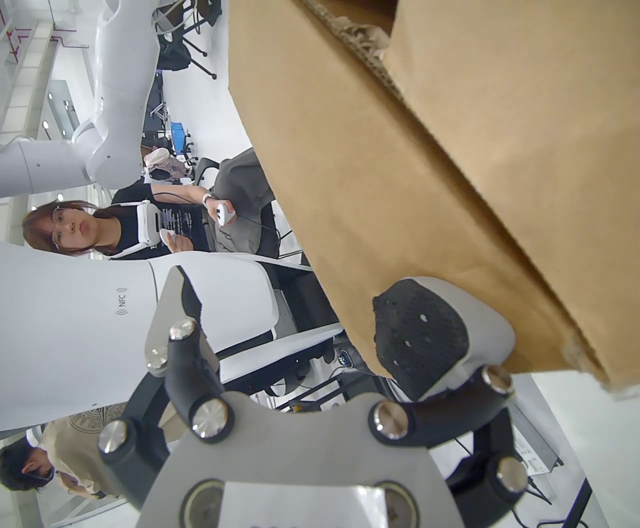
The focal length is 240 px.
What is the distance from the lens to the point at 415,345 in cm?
8.4

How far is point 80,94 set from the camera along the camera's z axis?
13.096ft

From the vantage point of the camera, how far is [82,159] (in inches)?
16.21

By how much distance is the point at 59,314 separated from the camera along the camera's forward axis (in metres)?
0.251

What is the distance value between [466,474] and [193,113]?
394.0 cm

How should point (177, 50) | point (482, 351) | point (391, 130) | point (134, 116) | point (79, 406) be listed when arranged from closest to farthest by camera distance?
point (482, 351)
point (391, 130)
point (79, 406)
point (134, 116)
point (177, 50)

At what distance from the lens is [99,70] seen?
318 mm

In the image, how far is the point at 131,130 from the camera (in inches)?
16.90

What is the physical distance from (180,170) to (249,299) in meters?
3.924

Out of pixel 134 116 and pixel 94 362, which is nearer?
pixel 94 362

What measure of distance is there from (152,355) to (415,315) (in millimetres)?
94

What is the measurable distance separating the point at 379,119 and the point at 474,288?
7.3cm

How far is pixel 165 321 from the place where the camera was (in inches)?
3.53

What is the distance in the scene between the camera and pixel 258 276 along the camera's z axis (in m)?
0.445

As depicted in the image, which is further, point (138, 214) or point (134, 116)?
point (138, 214)

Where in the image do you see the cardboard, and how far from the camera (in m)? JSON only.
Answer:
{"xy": [399, 175], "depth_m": 0.094}

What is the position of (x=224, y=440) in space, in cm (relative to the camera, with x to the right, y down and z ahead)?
(-2.2, 4.4, 5.3)

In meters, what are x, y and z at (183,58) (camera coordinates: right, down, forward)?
(-1.374, -1.997, 2.303)
